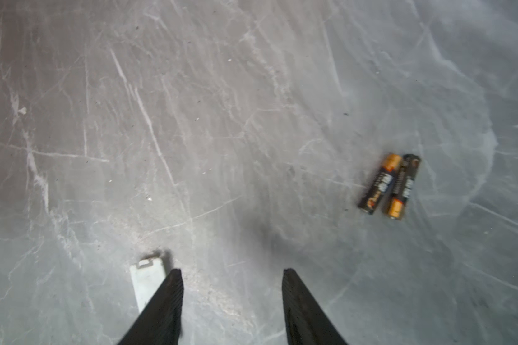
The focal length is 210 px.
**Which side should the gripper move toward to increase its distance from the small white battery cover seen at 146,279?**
Right.

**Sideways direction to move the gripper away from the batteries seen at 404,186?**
Left.

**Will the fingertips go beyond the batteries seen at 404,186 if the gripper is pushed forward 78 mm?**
Yes.

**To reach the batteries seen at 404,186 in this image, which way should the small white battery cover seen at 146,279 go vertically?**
Up.

